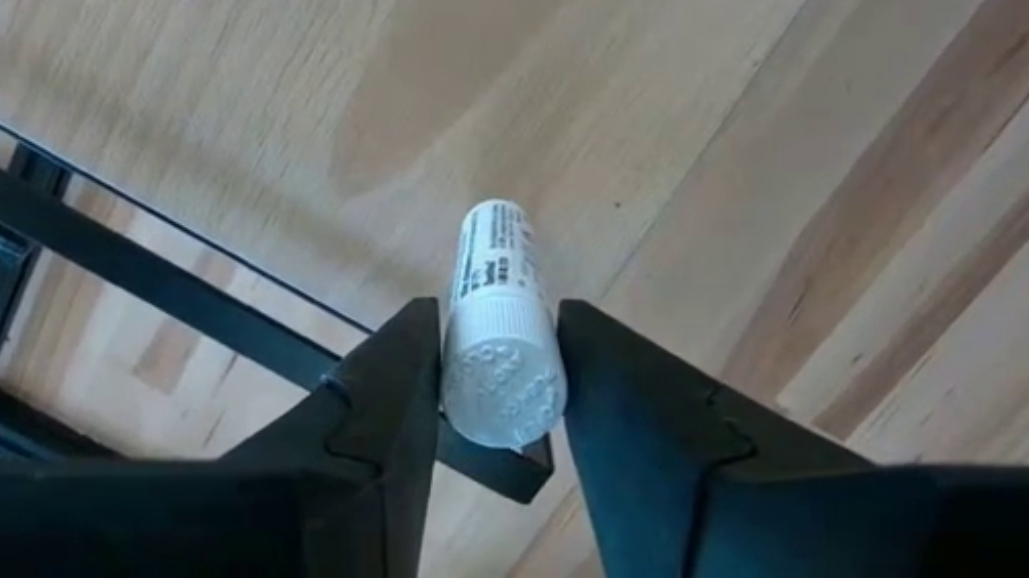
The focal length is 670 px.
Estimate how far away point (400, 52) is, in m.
0.16
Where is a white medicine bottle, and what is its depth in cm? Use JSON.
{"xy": [497, 283], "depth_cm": 10.5}
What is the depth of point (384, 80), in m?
0.16
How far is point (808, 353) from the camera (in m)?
0.33
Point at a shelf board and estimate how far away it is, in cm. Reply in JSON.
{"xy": [263, 27], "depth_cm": 15.7}
